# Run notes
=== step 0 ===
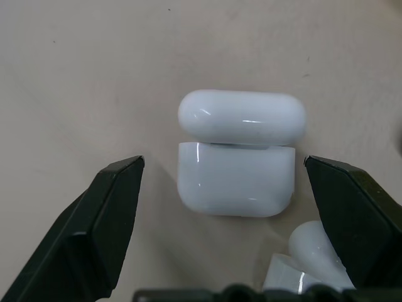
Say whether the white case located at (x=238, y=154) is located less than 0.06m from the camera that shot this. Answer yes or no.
No.

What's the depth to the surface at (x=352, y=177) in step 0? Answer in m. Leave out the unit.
0.073

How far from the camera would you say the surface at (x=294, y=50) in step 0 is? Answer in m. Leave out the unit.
0.117

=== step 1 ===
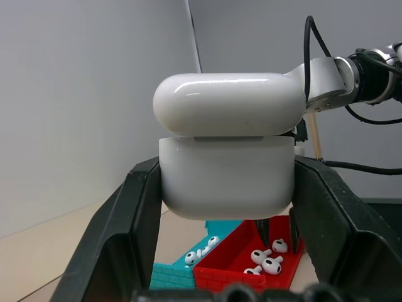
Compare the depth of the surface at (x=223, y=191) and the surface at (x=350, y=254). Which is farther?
surface at (x=223, y=191)

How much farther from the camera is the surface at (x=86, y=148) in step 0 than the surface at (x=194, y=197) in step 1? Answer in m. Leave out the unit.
0.026

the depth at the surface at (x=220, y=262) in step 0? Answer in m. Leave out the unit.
0.103

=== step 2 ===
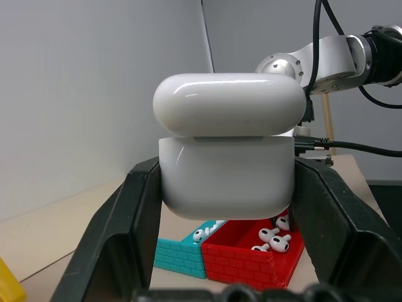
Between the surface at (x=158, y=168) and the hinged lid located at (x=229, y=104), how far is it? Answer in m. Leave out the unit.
0.035

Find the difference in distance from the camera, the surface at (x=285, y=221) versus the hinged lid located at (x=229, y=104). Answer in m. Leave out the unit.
0.216

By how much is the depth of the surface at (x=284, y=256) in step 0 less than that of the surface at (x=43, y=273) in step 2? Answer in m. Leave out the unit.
0.212

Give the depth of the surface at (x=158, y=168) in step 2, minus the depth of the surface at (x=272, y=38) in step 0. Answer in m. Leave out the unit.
-0.028

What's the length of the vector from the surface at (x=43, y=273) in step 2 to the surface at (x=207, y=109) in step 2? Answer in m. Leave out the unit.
0.352

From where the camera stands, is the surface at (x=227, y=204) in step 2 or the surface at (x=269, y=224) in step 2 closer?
surface at (x=227, y=204) in step 2

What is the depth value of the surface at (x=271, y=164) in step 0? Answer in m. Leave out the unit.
0.091

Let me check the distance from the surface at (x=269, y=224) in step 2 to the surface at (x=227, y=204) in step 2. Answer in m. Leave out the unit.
0.257

